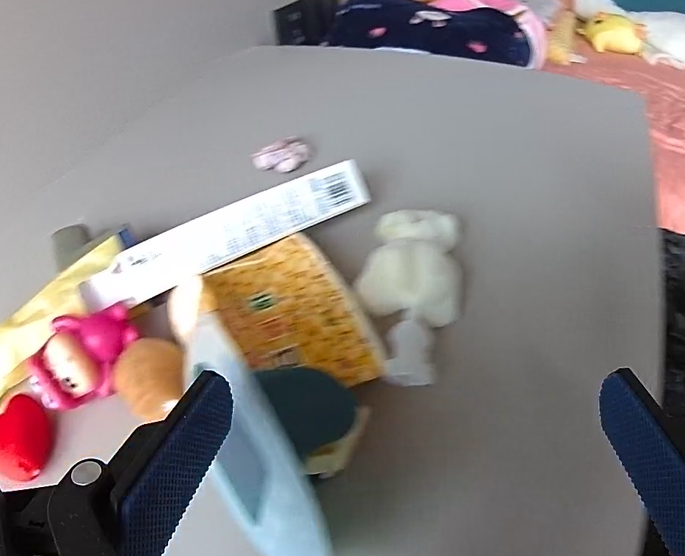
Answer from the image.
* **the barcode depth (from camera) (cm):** 24.9
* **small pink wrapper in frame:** yes
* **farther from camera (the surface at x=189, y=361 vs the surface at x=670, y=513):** surface at x=189, y=361
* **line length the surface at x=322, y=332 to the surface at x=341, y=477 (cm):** 6.2
